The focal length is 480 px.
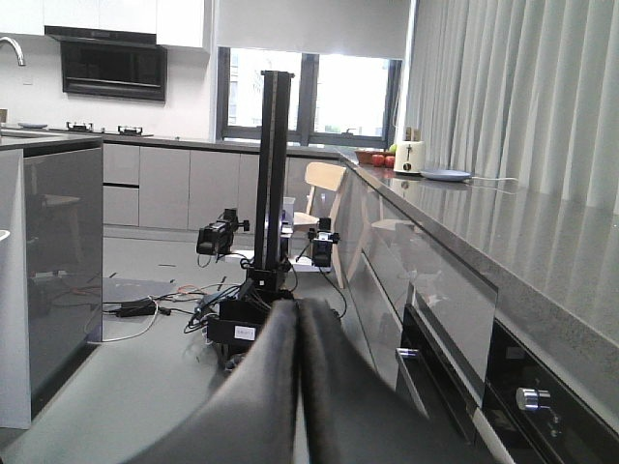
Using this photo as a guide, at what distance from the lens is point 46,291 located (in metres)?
1.62

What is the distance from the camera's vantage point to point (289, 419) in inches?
2.70

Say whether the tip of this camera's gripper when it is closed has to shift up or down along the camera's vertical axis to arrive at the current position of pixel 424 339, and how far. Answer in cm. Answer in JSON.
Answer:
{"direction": "down", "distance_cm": 30.3}

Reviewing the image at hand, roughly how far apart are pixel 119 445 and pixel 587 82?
1.78 m

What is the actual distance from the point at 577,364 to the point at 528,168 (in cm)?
141.2

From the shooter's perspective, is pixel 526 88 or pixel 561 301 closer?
pixel 561 301

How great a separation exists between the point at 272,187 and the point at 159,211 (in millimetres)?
2367

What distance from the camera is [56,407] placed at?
164.2 centimetres

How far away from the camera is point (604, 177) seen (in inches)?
54.02

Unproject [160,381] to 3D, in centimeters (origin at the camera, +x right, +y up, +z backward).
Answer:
(-52.6, -66.1, -184.2)

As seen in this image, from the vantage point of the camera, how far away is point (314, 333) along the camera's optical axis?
0.314 ft

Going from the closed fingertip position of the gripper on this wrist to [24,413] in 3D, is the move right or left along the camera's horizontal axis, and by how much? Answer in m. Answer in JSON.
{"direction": "left", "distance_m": 0.865}

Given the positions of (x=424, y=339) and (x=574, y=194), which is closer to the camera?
(x=424, y=339)

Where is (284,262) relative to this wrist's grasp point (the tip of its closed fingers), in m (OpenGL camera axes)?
(-0.060, -0.220, -2.099)

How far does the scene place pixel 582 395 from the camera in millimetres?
562

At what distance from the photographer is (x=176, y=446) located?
62mm

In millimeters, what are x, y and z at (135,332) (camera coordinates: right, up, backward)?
(-753, -576, -2244)

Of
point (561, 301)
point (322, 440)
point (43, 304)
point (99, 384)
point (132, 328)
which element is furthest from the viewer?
point (132, 328)

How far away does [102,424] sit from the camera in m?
1.57

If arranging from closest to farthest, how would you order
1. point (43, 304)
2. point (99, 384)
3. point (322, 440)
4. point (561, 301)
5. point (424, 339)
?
point (322, 440)
point (561, 301)
point (424, 339)
point (43, 304)
point (99, 384)

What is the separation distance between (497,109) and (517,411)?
174.9cm

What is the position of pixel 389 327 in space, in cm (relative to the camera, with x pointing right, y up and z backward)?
(31.4, -40.8, -164.7)

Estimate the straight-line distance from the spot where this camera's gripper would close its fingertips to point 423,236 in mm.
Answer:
1179

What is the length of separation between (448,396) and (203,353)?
1.31 metres

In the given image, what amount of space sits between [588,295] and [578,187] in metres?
0.99

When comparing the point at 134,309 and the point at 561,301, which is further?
the point at 134,309

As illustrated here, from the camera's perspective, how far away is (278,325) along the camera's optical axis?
0.329 feet
